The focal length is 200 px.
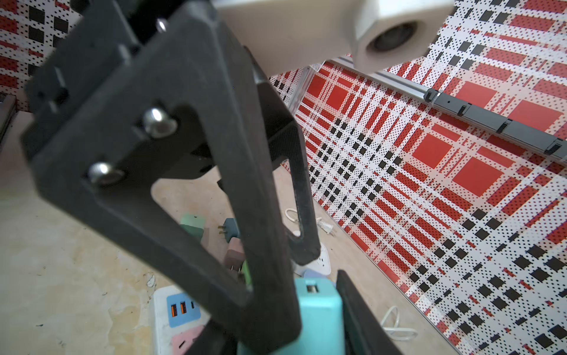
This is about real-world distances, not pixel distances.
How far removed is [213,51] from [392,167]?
2.244 feet

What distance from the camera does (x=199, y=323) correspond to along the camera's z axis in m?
0.234

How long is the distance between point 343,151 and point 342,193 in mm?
147

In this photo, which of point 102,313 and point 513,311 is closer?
point 102,313

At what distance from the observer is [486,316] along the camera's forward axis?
0.481 metres

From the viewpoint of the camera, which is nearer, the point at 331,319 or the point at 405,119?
the point at 331,319

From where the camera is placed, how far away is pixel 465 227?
51.2 cm

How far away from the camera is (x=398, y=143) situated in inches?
24.40

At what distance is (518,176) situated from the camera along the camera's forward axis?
1.475 feet

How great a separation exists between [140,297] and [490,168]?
73.5 centimetres

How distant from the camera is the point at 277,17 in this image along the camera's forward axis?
0.077 m

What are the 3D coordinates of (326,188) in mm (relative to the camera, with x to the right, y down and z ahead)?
(155, 56, 788)

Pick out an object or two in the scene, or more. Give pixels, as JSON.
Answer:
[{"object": "mauve charger", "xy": [235, 255]}, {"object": "dark teal charger", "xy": [231, 228]}]

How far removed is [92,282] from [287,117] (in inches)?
11.96

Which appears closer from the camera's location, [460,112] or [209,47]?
[209,47]

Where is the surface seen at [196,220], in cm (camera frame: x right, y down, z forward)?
(-16.3, 8.0, 35.8)

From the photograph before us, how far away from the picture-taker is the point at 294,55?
0.099 m

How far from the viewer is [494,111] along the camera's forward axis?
47.8cm
